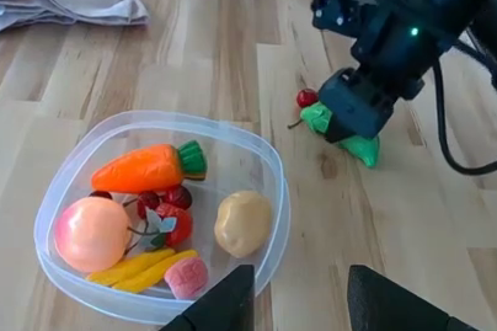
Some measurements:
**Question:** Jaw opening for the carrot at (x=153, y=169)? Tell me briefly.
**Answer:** To fit around the carrot at (x=153, y=169), the fingers should spread 34mm.

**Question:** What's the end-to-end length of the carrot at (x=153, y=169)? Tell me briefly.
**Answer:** The real-world length of the carrot at (x=153, y=169) comes to approximately 92mm.

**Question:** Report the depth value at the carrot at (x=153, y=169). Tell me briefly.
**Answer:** The carrot at (x=153, y=169) sits 318mm from the camera.

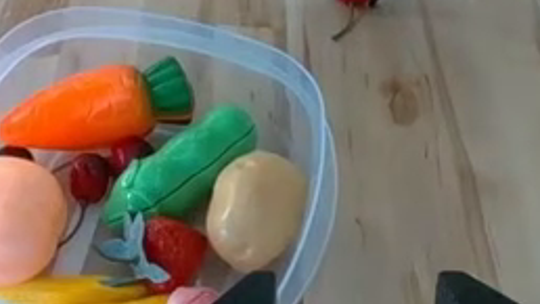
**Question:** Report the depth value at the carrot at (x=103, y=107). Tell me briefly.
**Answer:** The carrot at (x=103, y=107) sits 318mm from the camera.

